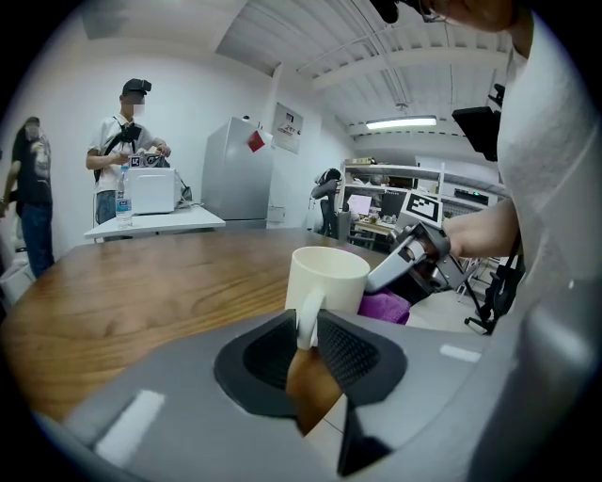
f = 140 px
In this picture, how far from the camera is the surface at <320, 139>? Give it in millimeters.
2357 millimeters
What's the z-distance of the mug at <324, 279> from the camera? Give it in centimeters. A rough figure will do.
11 centimeters
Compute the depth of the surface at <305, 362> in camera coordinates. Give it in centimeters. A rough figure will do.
12 centimeters
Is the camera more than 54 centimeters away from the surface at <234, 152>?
yep
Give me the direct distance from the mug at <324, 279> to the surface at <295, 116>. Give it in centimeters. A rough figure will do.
247 centimeters
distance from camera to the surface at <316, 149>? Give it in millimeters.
2208 millimeters
